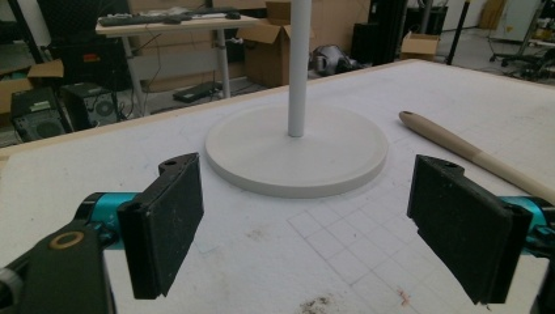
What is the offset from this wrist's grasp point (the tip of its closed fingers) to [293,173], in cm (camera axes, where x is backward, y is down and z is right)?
(-15.3, 1.0, 0.5)

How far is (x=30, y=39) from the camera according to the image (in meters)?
2.162

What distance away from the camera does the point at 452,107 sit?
43.0cm

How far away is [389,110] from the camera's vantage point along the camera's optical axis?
0.422 metres

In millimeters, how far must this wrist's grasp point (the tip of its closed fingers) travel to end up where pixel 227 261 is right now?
116

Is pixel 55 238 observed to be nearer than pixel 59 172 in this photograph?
Yes

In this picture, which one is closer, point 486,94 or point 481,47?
point 486,94

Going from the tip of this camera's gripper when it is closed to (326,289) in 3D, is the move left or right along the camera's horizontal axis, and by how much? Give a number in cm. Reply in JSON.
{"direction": "right", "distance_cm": 2.1}

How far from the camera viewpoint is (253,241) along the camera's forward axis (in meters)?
0.211

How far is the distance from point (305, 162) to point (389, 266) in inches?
4.81

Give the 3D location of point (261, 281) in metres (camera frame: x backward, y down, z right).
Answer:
(-0.182, 0.081, -0.010)

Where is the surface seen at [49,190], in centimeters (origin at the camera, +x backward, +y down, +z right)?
(-26.7, 3.3, -21.6)

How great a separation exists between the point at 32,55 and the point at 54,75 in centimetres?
62.6

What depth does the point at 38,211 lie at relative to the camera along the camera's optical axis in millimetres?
242

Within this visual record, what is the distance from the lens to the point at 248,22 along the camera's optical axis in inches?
58.71

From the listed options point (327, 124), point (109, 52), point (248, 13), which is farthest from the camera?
point (248, 13)

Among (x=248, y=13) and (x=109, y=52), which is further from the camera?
(x=248, y=13)

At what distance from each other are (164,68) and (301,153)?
181.6 centimetres

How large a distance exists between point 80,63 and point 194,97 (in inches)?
38.26

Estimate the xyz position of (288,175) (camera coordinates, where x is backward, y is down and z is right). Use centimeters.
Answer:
(-26.1, 1.9, 1.1)

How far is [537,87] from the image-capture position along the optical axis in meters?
0.516

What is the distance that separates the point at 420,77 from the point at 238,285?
559 mm

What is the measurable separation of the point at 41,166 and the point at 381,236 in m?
0.348

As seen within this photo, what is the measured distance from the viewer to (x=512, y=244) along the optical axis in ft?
0.207

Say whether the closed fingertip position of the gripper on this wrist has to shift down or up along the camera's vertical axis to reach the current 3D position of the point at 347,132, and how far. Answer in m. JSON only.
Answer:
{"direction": "up", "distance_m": 0.034}

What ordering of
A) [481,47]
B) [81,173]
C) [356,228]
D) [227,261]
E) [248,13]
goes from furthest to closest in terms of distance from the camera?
[481,47], [248,13], [81,173], [356,228], [227,261]

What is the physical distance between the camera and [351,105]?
1.454 ft
